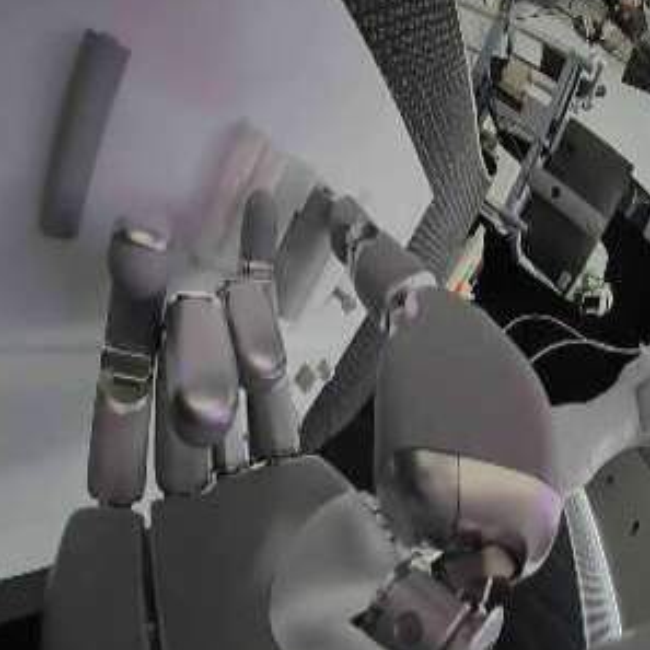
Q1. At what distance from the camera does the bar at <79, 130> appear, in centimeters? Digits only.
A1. 5.3

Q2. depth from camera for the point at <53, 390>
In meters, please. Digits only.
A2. 0.091

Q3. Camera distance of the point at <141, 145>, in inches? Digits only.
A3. 3.1

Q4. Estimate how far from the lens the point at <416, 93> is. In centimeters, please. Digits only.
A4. 19.0

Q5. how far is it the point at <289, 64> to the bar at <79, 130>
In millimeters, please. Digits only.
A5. 88

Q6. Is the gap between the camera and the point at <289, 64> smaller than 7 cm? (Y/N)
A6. N

